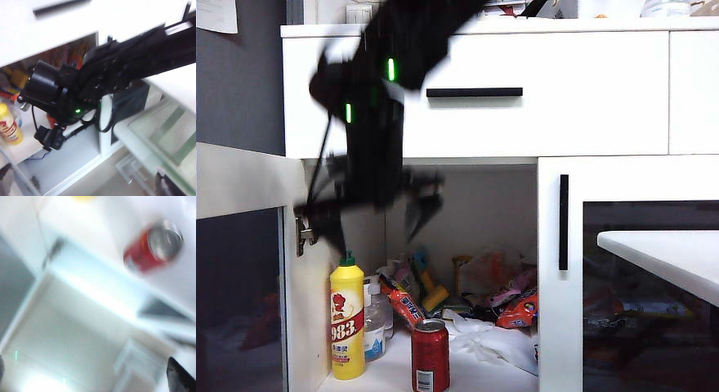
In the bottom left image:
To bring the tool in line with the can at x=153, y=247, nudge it right.
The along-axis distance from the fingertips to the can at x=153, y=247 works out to 0.219 m.
